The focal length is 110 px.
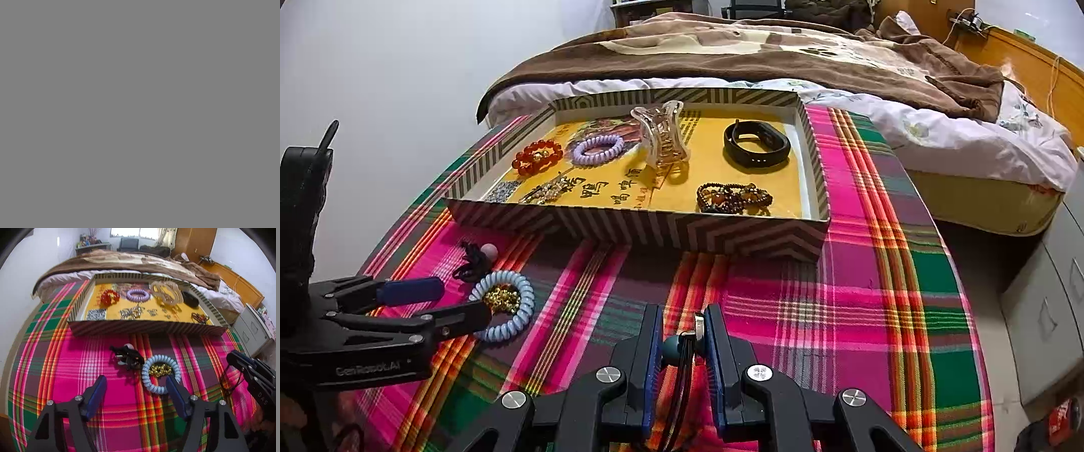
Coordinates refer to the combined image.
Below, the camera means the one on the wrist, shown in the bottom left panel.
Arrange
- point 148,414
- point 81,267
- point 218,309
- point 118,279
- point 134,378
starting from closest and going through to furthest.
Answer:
point 148,414 < point 134,378 < point 118,279 < point 81,267 < point 218,309

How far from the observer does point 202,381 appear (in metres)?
0.14

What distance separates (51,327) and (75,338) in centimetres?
7.4

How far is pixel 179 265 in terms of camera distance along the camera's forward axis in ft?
3.54

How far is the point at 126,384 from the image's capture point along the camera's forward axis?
12.4cm

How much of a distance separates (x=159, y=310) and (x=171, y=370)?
0.441 feet

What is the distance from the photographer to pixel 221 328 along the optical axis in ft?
0.58

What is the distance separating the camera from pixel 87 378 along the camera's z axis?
121 mm

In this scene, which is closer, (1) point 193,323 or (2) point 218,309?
(1) point 193,323

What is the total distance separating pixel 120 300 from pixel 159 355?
6.09 inches

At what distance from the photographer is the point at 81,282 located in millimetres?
280

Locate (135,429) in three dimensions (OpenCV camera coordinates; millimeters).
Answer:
(-2, 91, 93)

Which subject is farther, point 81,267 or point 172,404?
point 81,267

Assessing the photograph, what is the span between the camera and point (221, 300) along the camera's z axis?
1.969 ft

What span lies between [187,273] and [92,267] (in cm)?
98.6

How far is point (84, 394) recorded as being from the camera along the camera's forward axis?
0.252 feet

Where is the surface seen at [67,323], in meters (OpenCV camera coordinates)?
(-0.133, -0.047, 0.167)
